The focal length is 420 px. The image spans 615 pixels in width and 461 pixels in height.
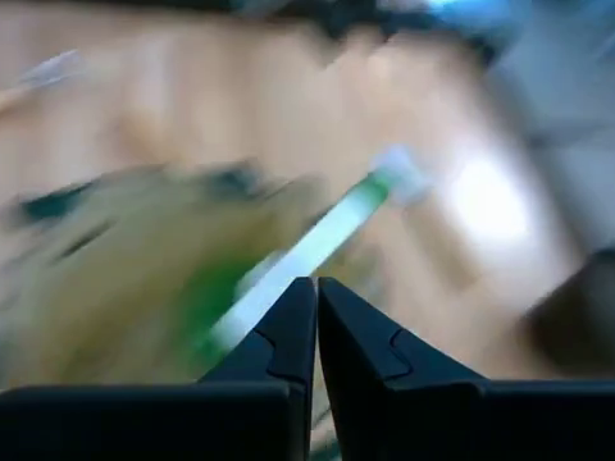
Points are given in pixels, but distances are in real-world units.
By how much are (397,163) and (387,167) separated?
1.5 centimetres

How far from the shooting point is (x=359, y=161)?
17.78 inches

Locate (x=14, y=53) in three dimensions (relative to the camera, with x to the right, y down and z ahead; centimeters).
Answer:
(-29.6, -17.9, 40.1)

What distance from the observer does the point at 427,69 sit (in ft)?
1.908

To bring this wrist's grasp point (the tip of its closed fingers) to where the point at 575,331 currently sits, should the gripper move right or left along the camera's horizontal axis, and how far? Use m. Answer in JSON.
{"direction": "right", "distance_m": 0.198}

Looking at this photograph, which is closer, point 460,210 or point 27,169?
point 27,169

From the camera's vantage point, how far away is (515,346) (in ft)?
1.260

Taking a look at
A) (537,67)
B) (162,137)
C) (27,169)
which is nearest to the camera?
(27,169)

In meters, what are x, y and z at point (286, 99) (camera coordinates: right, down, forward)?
(-0.025, -0.149, 0.472)

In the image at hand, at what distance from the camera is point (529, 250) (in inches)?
17.83

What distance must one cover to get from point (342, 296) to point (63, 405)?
67 millimetres

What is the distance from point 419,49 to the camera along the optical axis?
23.80 inches

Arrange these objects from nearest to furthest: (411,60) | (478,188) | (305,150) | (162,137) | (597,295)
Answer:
(597,295), (162,137), (305,150), (478,188), (411,60)

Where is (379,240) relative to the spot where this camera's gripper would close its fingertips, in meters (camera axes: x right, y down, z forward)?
(0.064, -0.009, 0.295)

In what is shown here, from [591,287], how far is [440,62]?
0.403 meters

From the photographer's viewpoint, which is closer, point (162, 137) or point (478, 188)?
point (162, 137)

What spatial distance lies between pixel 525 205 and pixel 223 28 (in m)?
0.417

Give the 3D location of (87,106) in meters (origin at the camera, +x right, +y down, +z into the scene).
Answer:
(-0.213, -0.120, 0.391)

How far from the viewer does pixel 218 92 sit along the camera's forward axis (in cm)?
44.9

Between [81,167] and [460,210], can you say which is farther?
[460,210]

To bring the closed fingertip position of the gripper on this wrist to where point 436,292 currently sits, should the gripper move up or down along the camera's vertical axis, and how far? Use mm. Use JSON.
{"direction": "down", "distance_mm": 39}

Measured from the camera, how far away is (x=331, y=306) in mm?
89

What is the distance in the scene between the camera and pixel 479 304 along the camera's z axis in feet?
1.305

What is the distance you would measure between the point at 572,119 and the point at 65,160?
2522 millimetres

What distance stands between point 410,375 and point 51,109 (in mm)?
429

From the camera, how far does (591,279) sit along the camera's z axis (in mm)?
314

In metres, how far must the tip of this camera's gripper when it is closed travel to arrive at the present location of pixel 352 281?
0.266
